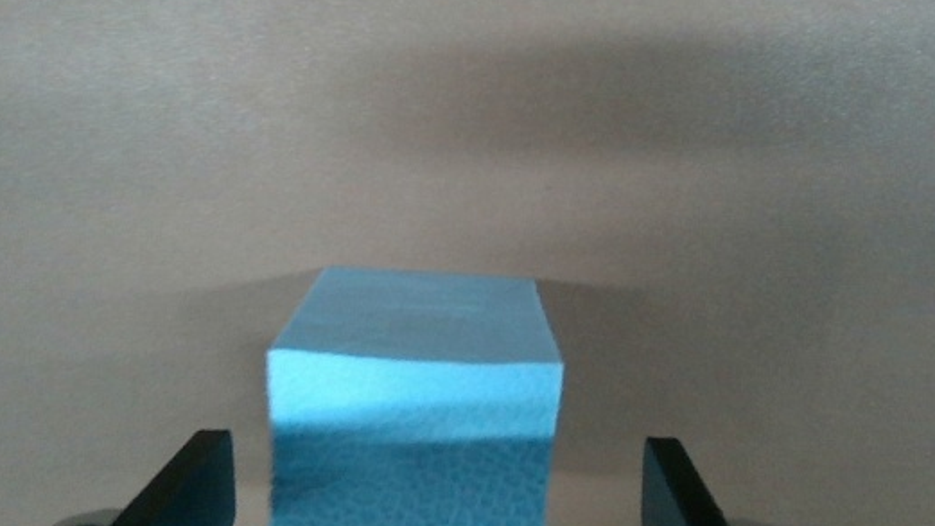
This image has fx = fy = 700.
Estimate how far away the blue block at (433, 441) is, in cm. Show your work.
Real size ≈ 5.3 cm
Opposite edges: (273, 433), (549, 447)
Size in the image = √((549 - 273)² + (447 - 433)²) = 276 px
Distance = focal length · real size / size in the image = 700 · 5.3 / 276 = 13.4 cm
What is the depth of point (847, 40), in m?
0.19
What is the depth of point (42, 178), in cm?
18.7
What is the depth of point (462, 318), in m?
0.16
